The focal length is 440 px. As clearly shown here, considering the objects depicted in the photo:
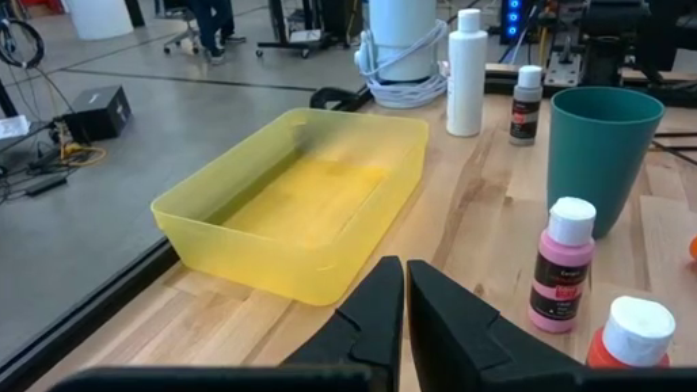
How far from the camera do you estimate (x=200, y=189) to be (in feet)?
1.441

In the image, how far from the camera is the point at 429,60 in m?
0.702

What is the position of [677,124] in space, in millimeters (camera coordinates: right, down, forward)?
(458, -100, 591)

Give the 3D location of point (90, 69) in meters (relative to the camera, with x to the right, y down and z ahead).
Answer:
(-2.215, -1.083, 3.825)

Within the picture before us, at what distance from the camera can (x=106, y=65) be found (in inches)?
152.15

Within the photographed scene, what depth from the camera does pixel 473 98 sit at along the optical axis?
0.588m

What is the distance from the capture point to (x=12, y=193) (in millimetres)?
2329

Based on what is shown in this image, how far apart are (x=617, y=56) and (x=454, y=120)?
276 millimetres

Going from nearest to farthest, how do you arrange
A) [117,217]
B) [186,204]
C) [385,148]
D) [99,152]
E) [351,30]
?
[186,204] < [385,148] < [117,217] < [99,152] < [351,30]

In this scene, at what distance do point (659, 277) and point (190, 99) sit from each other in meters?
3.169

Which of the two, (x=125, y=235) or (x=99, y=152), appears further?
(x=99, y=152)

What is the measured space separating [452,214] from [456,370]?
0.398m

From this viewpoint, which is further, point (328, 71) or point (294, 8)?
point (294, 8)

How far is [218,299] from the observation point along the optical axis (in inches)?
14.94

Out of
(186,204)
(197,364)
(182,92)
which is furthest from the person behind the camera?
(182,92)

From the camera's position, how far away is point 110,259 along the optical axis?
1.767 m

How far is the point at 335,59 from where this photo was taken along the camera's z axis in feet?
11.674

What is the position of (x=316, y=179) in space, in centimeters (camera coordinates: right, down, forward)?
(-3.8, -2.0, 53.5)

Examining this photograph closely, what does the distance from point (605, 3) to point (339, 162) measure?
1.451 feet

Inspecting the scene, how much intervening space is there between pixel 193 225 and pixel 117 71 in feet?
13.049

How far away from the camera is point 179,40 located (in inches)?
166.75

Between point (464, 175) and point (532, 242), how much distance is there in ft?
0.440

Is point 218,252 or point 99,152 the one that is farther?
point 99,152
